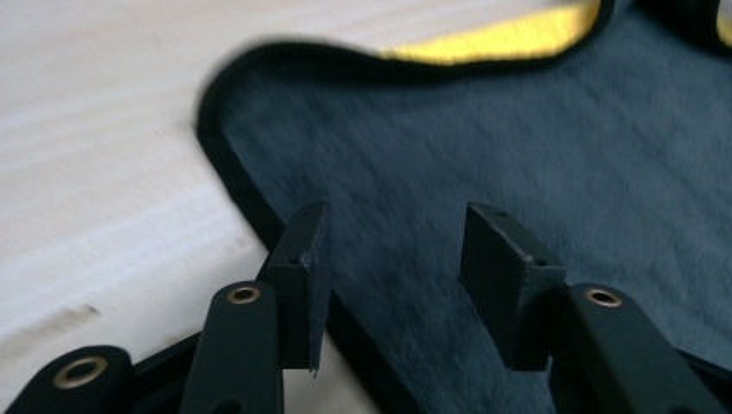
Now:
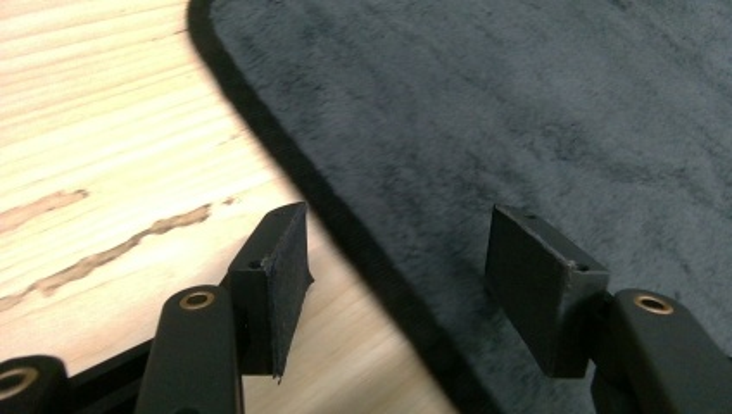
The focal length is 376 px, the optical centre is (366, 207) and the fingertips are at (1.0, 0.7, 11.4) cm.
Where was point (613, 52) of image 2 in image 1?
[590, 144]
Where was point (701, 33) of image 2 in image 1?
[664, 124]
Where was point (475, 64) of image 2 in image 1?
[467, 160]
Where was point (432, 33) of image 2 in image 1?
[427, 128]
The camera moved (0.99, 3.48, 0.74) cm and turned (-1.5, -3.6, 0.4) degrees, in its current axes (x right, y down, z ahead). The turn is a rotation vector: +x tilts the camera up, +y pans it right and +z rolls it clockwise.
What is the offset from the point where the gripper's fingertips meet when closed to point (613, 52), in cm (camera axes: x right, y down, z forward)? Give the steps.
Match in image 1: (590, 144)
Lens distortion: small
With the camera's turn undone = (590, 144) rotated by (1.5, 3.6, -0.4) degrees = (624, 129)
Parallax in y = 129 - 52 = 77 px
Pixels from centre = 129 - 207 = -78 px
Depth = (focal length × move down - pixels from centre × move ahead) / parallax = (376 × 3.48 - (-78) × 0.74) / 77 = (1308.48 - (-57.72)) / 77 = 1366.2 / 77 = 17.7 cm
Right of the camera ≈ 11.8 cm
Down from the camera ≈ -7.4 cm
From the fingertips = (right, down, depth) - fingertips = (11.8, -7.4, 17.7) - (1.0, 0.7, 11.4) = (10.8, -8.1, 6.3) cm
If I closed now, would that point be between the fingertips? no
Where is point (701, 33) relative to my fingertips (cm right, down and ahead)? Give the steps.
Match in image 1: (664, 124)
Lens distortion: small
With the camera's turn undone = (664, 124) rotated by (1.5, 3.6, -0.4) degrees = (706, 106)
Parallax in y = 106 - 33 = 73 px
Pixels from centre = 106 - 207 = -101 px
Depth = (focal length × move down - pixels from centre × move ahead) / parallax = (376 × 3.48 - (-101) × 0.74) / 73 = (1308.48 - (-74.74)) / 73 = 1383.22 / 73 = 18.9 cm
Right of the camera ≈ 17.0 cm
Down from the camera ≈ -8.8 cm
From the fingertips = (right, down, depth) - fingertips = (17.0, -8.8, 18.9) - (1.0, 0.7, 11.4) = (16.0, -9.5, 7.5) cm
If I closed now, would that point be between the fingertips? no
